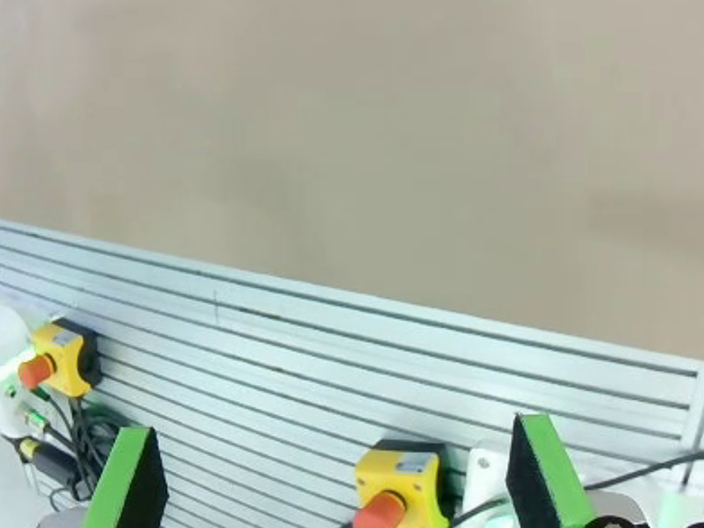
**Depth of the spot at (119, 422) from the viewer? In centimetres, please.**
85.1

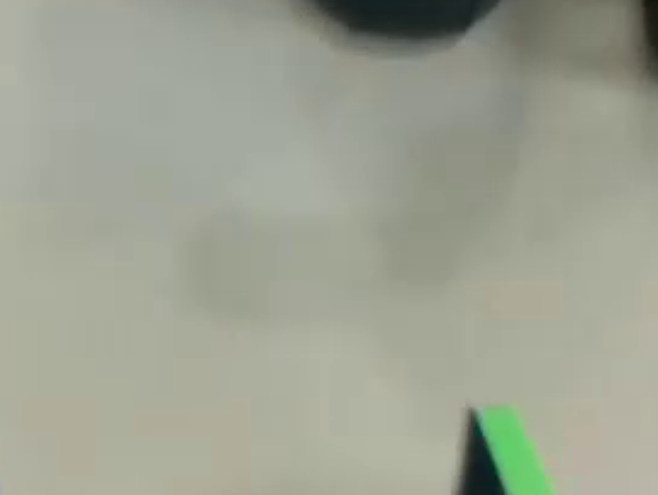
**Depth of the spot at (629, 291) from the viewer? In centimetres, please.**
30.8

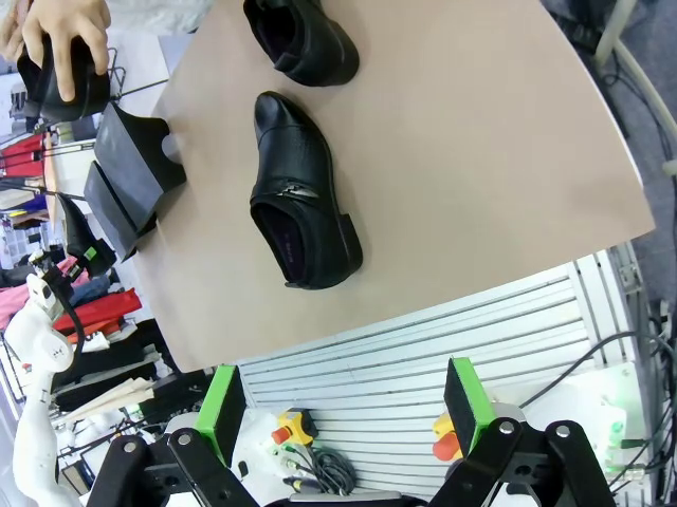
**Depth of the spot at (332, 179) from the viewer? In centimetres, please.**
46.6

